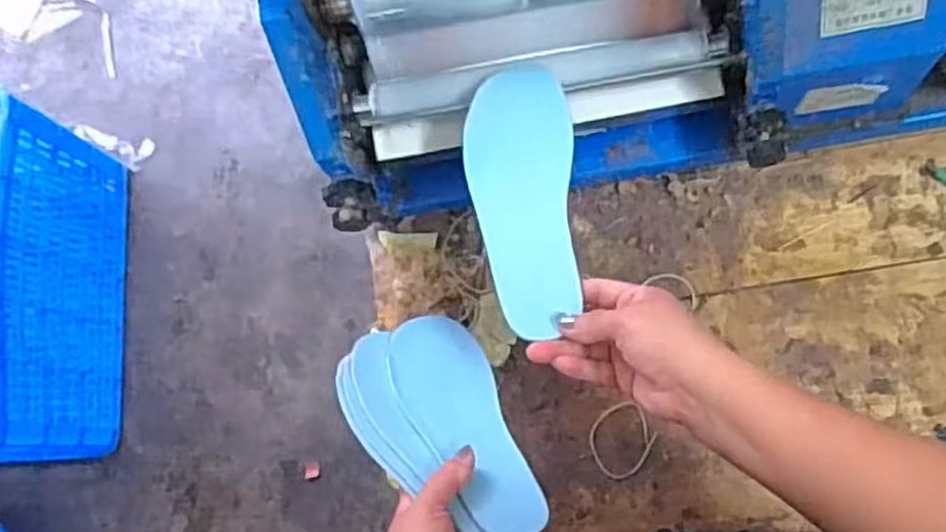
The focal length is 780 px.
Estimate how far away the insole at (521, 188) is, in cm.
57.7
